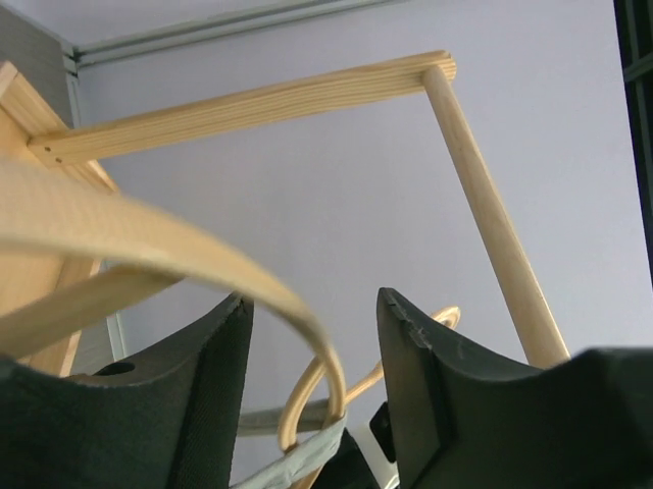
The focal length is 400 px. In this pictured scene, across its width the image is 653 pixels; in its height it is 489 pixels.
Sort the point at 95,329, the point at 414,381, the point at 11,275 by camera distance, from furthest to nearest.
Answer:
the point at 95,329 → the point at 11,275 → the point at 414,381

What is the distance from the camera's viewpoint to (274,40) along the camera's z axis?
72.7cm

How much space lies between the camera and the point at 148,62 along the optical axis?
744 mm

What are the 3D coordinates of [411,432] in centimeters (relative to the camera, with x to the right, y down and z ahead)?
(2.3, 5.1, 10.8)

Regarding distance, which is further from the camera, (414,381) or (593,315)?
(593,315)

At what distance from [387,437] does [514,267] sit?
186 millimetres

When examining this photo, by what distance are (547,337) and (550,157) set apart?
0.522 meters

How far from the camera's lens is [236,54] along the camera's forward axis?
0.733m

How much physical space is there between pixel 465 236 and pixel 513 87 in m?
0.279

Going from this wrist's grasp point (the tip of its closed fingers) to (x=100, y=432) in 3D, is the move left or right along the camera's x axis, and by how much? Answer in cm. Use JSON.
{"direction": "left", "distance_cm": 2.6}

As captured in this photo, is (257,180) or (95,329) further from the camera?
(257,180)

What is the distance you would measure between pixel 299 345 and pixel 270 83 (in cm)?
48.9

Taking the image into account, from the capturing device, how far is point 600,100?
0.697 meters

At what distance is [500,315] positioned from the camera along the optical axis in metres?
0.722

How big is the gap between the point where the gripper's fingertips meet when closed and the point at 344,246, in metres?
0.587

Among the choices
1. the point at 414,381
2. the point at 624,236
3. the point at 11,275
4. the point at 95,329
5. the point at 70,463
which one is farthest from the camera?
the point at 624,236

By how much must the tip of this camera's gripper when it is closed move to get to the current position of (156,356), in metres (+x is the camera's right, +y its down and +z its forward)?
(-0.034, 0.006, -0.062)

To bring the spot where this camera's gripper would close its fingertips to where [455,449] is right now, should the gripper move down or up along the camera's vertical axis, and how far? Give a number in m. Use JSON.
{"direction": "down", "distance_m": 0.020}

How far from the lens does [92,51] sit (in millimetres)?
726

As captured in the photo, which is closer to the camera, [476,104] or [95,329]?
[95,329]

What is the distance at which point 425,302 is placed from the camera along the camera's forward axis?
0.729 m

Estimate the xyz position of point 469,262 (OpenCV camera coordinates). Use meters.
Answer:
(0.256, 0.028, 0.721)

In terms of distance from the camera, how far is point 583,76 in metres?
0.698

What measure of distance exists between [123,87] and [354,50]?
1.436 ft

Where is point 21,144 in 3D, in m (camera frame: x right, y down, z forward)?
(-0.416, -0.140, 0.538)

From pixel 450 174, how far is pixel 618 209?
303 mm

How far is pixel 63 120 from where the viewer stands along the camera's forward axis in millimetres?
646
